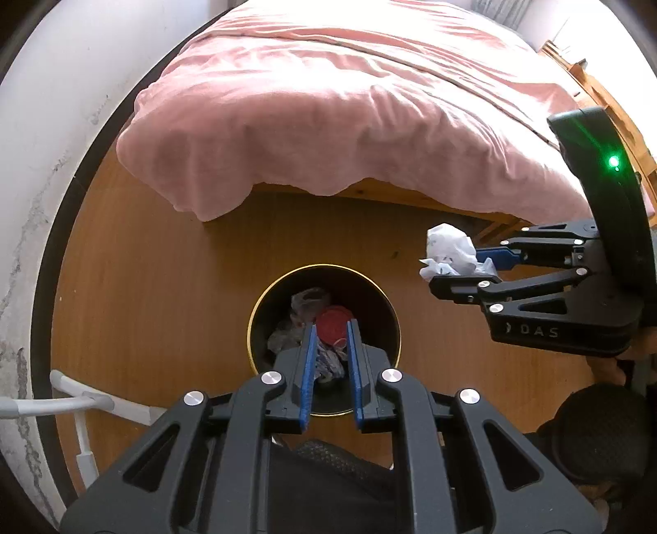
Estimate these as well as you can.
Query: Quick one: depth of the rumpled pink duvet seen at [328, 102]? (Unit: m) Digits only.
Result: 0.285
Query: Report the depth value at the round black bin seen at [253, 328]. (Unit: m) Digits only.
Result: 0.364
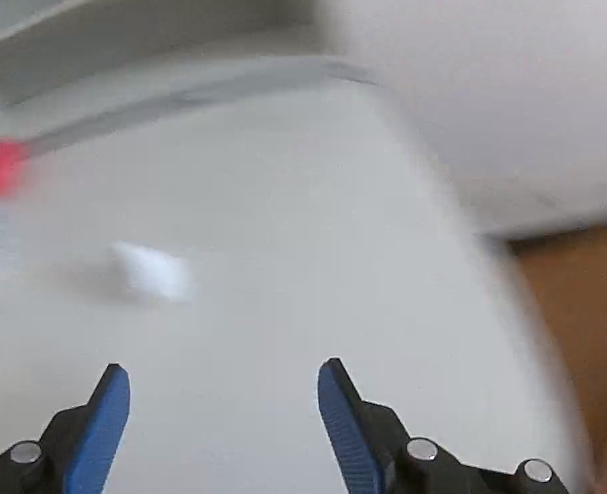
Query: Quick one: depth of the white table seen at [291, 302]? (Unit: m) Digits only.
Result: 0.189
Query: Report the depth value at the surface at [41, 279]. (Unit: m) Digits only.
Result: 0.212
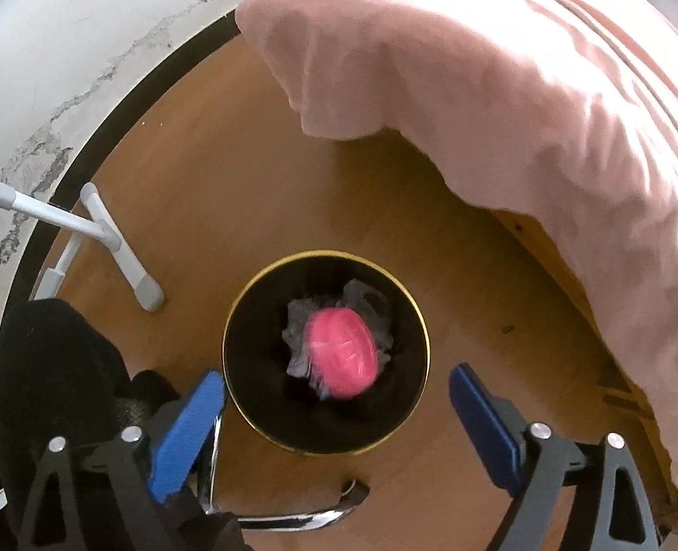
Query: Quick one: depth of the floor seen at [218, 185]? (Unit: m) Digits only.
Result: 0.639
Query: Report the depth value at the surface at [235, 360]. (Unit: m) Digits only.
Result: 0.354
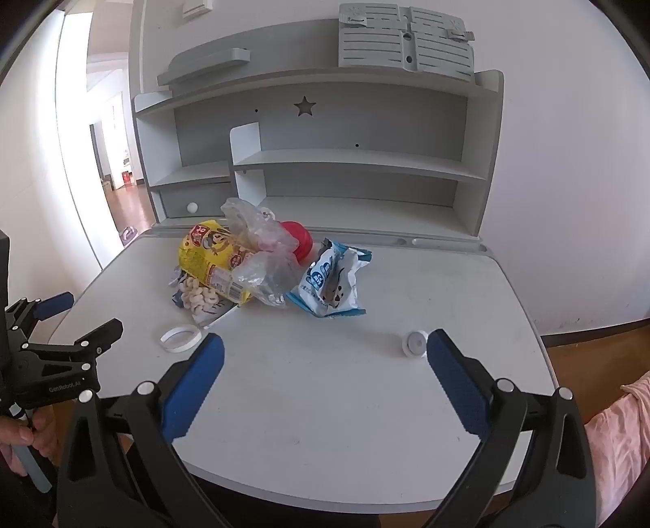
Query: Quick one: depth of the small cap seen at [414, 343]? (Unit: m) Digits only.
Result: 0.248
Query: Report the depth value at the surface at [466, 311]. (Unit: m) Digits only.
Result: 0.290
